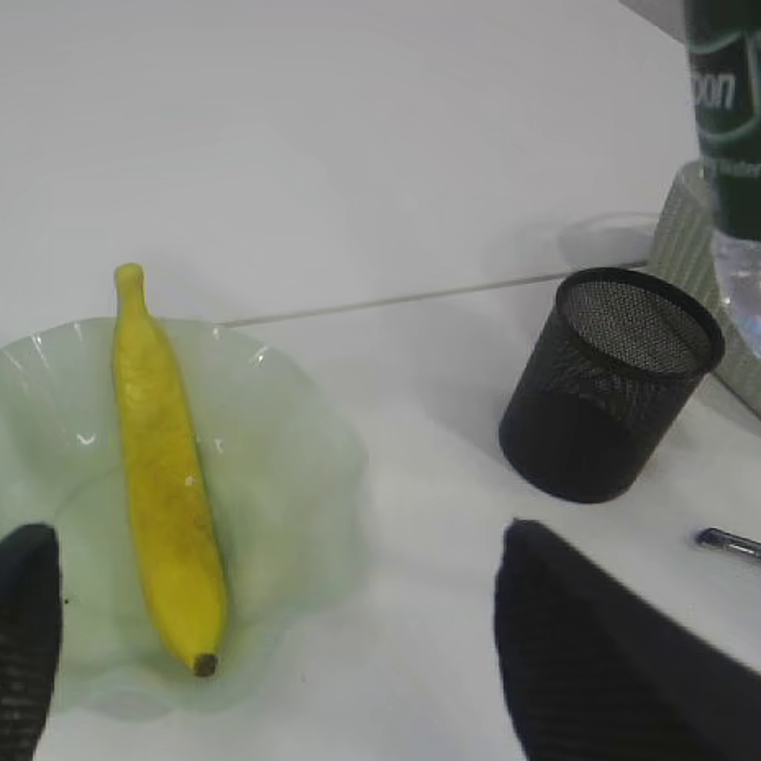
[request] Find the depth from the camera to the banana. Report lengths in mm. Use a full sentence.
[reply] In camera coordinates, the banana has a depth of 373 millimetres.
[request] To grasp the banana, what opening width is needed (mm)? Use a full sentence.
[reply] The real width of the banana is roughly 36 millimetres.
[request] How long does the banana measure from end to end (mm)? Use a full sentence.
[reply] The estimate for the length of the banana is 196 millimetres.
